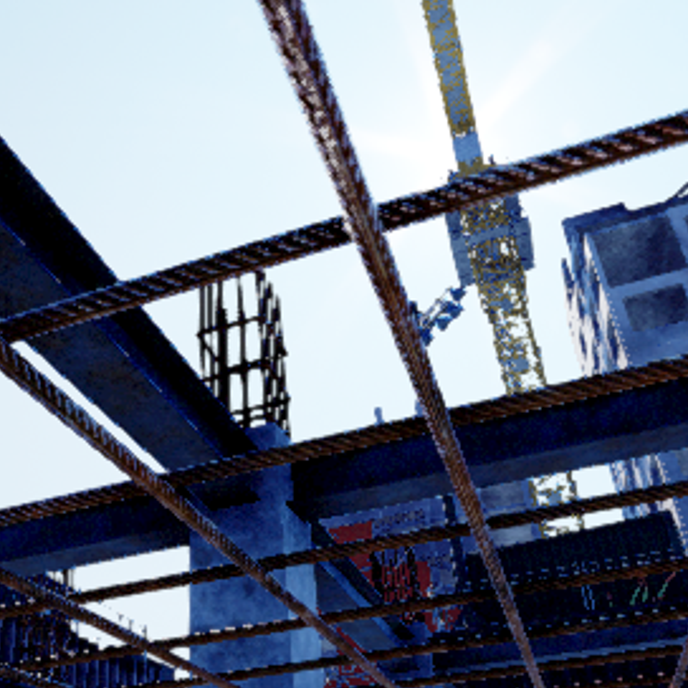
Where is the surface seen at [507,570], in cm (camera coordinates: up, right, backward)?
(-662, 458, -2326)

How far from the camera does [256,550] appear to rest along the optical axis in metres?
4.65

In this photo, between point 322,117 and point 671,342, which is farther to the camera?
point 671,342

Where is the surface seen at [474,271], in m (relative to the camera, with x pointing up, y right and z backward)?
(4.74, 8.96, -60.52)

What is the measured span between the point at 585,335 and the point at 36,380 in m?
57.7

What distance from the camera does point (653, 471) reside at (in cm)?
4190

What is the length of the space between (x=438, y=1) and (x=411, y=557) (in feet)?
188

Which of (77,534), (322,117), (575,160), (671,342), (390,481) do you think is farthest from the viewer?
(671,342)

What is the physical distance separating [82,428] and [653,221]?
48357mm

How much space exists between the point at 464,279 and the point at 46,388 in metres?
64.8

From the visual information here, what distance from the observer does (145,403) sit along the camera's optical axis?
3807 millimetres

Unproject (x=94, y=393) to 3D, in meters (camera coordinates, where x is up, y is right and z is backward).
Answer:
(-0.24, -1.18, -3.69)

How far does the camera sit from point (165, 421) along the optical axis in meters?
3.96

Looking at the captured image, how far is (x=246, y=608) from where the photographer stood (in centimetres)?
446

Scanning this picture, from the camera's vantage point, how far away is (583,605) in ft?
72.0

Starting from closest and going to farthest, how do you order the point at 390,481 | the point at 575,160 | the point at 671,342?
the point at 575,160, the point at 390,481, the point at 671,342

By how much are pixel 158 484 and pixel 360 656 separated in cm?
126

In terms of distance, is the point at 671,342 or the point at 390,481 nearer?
the point at 390,481

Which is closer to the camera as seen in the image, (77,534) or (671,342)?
(77,534)

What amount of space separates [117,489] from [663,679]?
250 cm

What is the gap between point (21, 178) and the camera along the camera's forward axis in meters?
3.09

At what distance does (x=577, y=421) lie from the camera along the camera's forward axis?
4.87m

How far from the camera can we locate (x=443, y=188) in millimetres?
873
